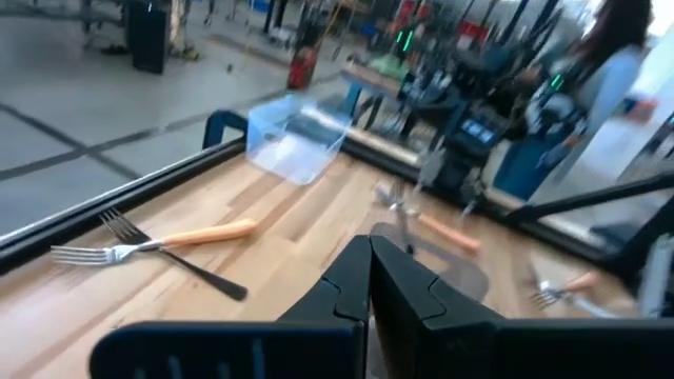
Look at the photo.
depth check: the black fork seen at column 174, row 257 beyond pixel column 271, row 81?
no

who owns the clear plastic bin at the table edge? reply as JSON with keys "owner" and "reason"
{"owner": null, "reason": "can't tell ownership from a photo"}

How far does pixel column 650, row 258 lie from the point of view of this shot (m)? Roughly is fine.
0.6 m

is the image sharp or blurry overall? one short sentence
It's fairly blurry, especially toward the right side and the background.

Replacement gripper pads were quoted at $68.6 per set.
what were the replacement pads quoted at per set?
$68.6 per set

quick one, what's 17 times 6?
17 times 6 is 102.

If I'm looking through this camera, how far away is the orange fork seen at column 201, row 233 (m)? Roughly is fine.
0.4 m

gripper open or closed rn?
Looks closed

